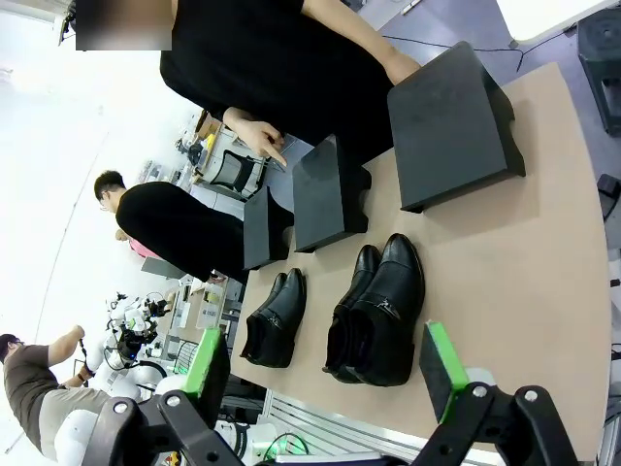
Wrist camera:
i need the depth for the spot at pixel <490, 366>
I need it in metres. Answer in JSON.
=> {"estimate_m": 0.4}
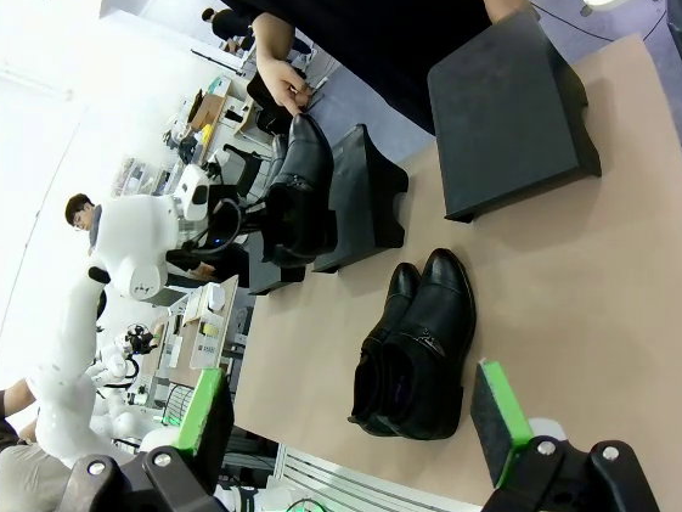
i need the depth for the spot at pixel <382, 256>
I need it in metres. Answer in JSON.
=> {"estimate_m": 0.8}
